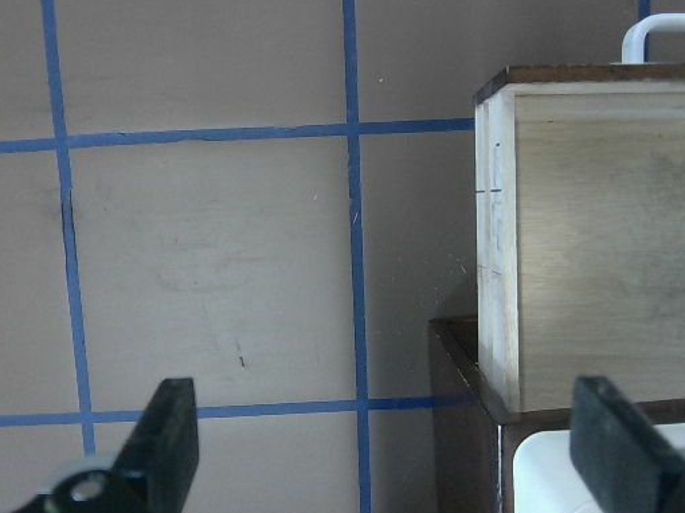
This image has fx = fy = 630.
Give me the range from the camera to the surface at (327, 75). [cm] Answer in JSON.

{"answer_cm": 50.6}

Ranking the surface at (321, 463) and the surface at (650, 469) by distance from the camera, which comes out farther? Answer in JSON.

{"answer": "surface at (321, 463)"}

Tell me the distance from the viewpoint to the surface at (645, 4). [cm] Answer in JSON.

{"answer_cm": 50.3}

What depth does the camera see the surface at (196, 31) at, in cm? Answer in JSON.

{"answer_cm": 49.8}

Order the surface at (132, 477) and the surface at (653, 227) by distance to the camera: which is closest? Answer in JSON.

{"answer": "surface at (132, 477)"}

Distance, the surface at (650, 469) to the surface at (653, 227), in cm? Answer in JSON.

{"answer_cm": 33.9}

